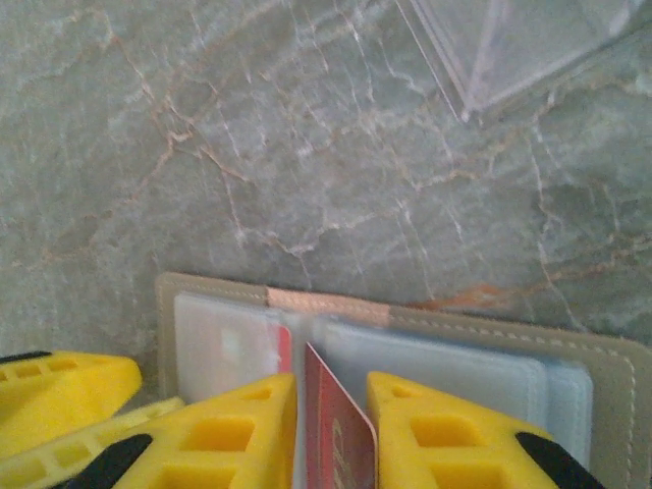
[request] Tell me the distance between the camera and point 118,108.
[reply] 18.0 centimetres
[request] What depth would a depth sensor at the camera report for point 602,423?
[reply] 8.9 centimetres
[request] point 548,106 further from lens than point 326,265
True or false?
[reply] false
